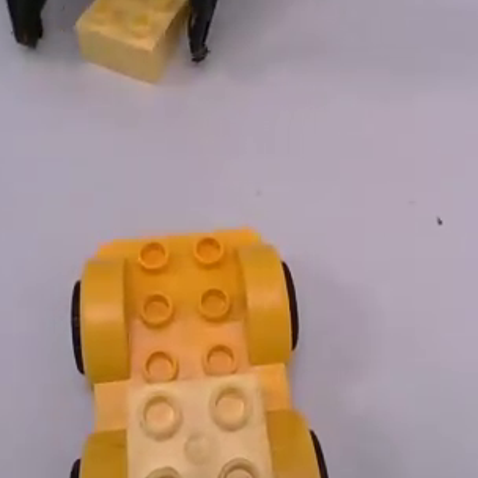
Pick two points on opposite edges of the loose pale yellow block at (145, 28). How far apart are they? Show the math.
Actual size ≈ 3.6 cm
Opposite edges: (89, 6), (177, 41)
Size in pixels = √((177 - 89)² + (41 - 6)²) = 95 px
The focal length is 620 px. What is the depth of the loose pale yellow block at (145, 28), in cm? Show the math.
Distance = focal length × actual size / size in pixels = 620 × 3.6 / 95 = 23.5 cm
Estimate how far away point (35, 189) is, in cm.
21.4
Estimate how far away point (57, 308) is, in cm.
19.1
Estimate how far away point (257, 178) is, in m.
0.22
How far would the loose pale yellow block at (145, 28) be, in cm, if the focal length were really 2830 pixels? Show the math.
Distance = focal length × actual size / size in pixels = 2830 × 3.6 / 95 = 107.2 cm
